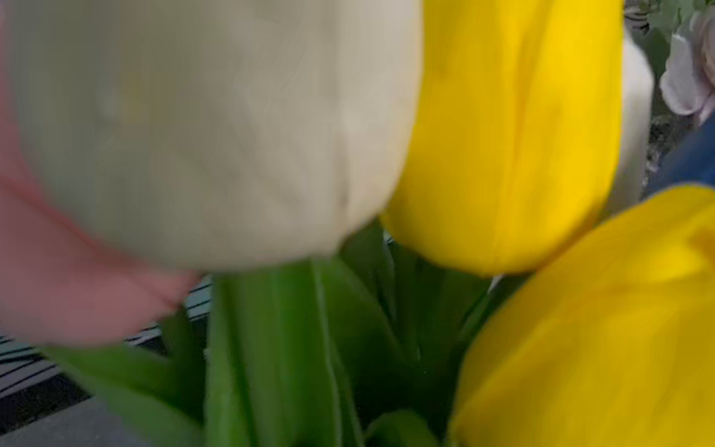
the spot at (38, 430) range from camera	0.413m
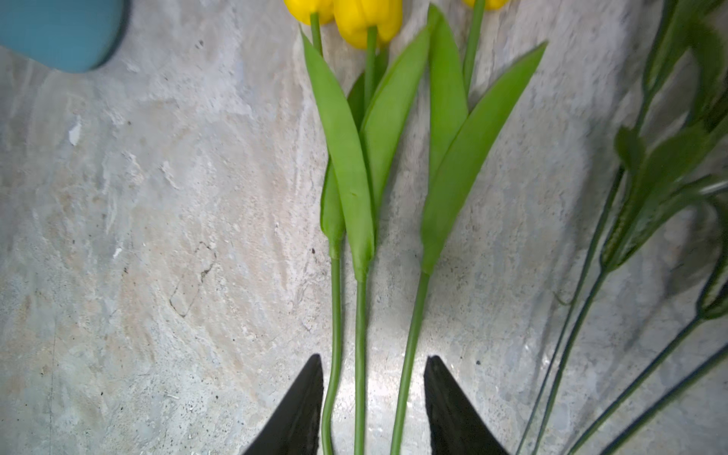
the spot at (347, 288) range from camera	0.154m
